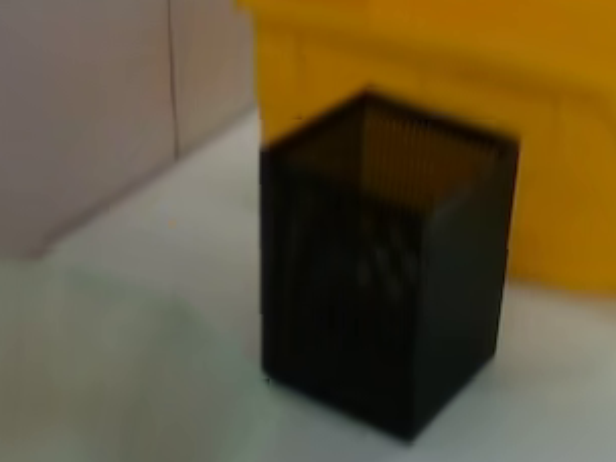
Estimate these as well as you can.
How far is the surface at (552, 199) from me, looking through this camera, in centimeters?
52.9 centimeters
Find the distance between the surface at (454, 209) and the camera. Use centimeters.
42.5 centimeters
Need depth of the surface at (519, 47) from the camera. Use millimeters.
636 millimeters
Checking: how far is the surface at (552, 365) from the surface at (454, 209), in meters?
0.119 meters
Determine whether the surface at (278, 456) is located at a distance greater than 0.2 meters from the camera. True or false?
true
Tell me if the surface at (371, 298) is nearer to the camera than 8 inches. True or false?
false
